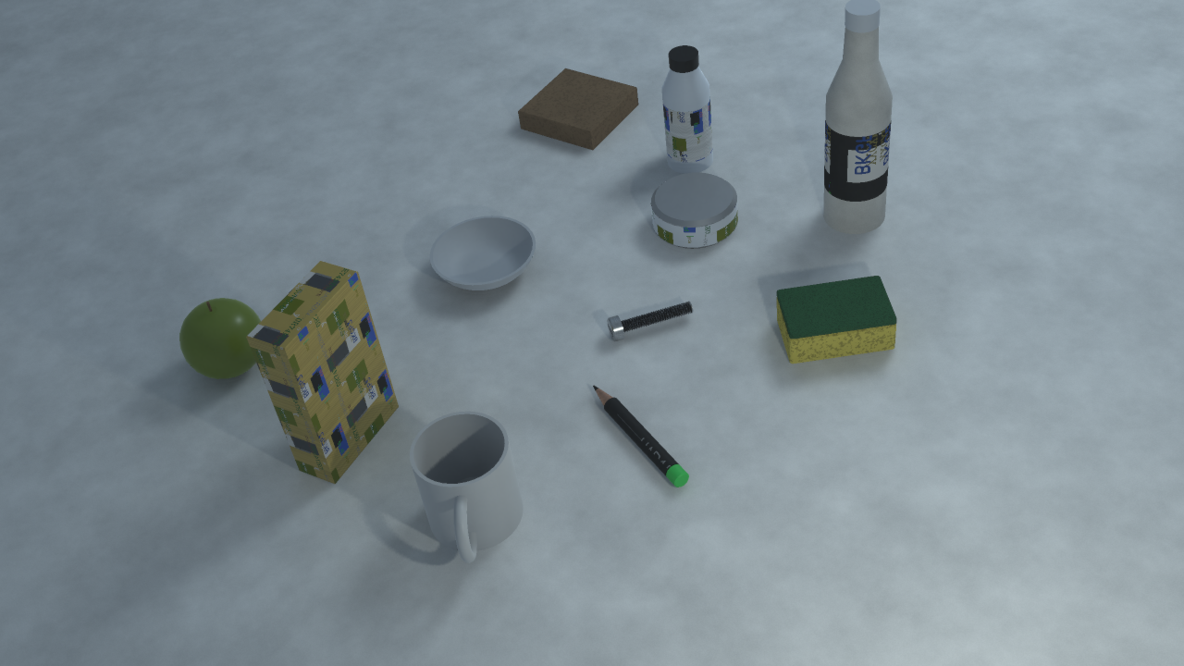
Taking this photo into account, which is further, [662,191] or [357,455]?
[662,191]

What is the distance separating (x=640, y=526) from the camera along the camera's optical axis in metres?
1.04

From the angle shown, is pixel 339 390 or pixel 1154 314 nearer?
pixel 339 390

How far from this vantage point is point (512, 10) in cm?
165.5

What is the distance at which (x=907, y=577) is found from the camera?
979 millimetres

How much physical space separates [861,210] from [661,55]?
399 millimetres

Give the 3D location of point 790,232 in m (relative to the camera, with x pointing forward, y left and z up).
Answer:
(1.283, -0.195, 0.099)

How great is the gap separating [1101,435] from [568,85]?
0.70m

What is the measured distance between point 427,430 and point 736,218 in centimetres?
41.8

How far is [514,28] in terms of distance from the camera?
63.91 inches

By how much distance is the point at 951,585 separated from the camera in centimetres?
97.0

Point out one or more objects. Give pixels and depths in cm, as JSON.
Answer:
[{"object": "marker", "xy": [643, 439], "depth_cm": 108.8}]

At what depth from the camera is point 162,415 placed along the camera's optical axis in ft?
3.90

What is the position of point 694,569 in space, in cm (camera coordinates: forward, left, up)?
(100.5, -7.9, -18.2)

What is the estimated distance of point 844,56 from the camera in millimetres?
1163

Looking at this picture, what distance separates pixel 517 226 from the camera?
1297mm

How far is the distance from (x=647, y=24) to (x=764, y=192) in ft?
1.21

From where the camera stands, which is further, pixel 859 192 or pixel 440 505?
pixel 859 192
